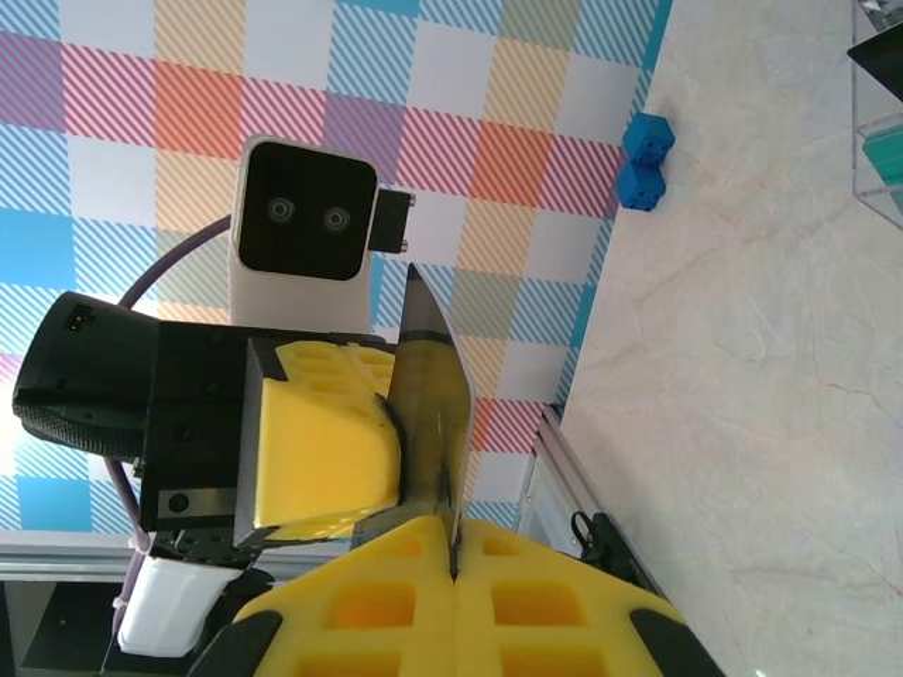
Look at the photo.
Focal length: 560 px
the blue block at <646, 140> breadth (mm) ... 46
